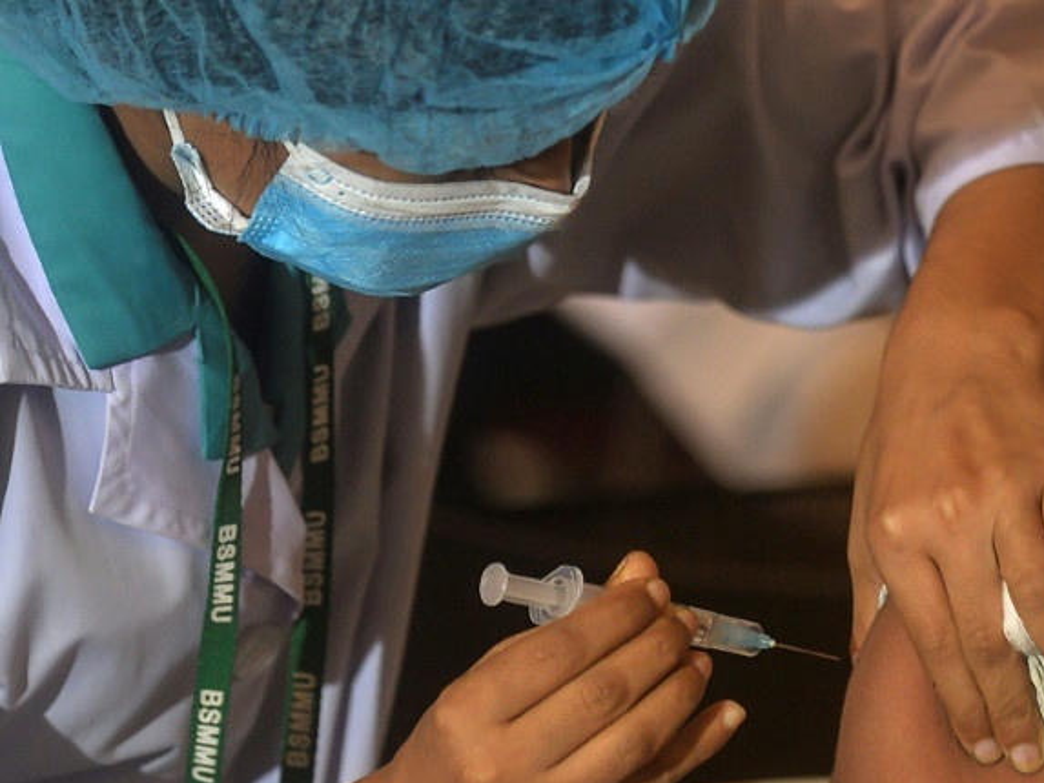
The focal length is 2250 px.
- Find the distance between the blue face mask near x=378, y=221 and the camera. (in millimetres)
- It's 793mm away.
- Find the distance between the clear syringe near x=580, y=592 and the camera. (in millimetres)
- It's 849mm away.
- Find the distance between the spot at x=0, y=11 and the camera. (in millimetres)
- It's 728mm away.
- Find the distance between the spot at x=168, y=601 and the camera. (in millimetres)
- It's 909mm away.
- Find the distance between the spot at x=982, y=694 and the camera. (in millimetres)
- It's 820mm away.
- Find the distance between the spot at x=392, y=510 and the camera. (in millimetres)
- It's 1048mm away.
